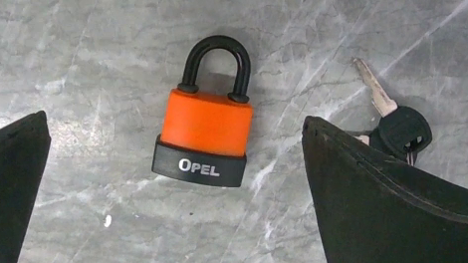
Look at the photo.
**Question:** Set the gripper width for the small orange padlock: how wide is it in cm?
**Answer:** 4.2

**Question:** How long would the small orange padlock be if I held it up to a ruler in cm?
**Answer:** 7.3

**Question:** Distance of the small metal key at x=400, y=136 from the lens in cm?
**Answer:** 21.3

